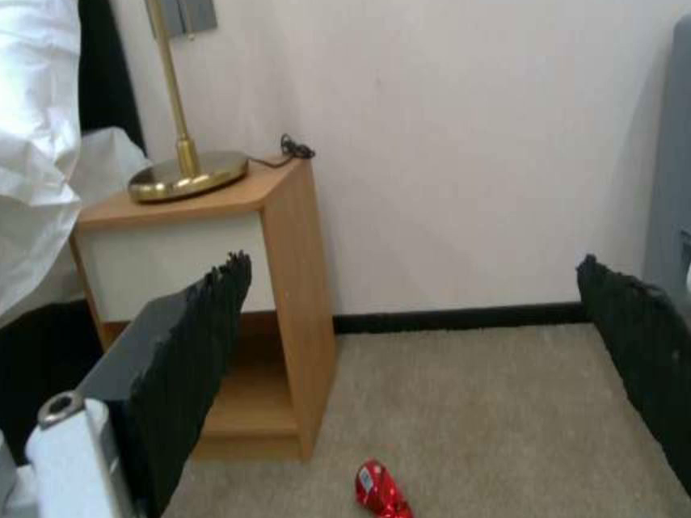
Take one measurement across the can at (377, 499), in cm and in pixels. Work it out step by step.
Physical size ≈ 7.1 cm
Opposite edges: (363, 508), (397, 488)
Size in the image = √((397 - 363)² + (508 - 488)²) = 39 px
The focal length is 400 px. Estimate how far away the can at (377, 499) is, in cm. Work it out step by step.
Distance = focal length · physical size / size in the image = 400 · 7.1 / 39 = 72.8 cm
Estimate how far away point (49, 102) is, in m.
0.824
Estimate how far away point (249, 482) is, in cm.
80.9
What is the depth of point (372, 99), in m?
0.972
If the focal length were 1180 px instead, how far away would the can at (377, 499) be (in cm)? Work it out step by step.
Distance = focal length · physical size / size in the image = 1180 · 7.1 / 39 = 214.8 cm
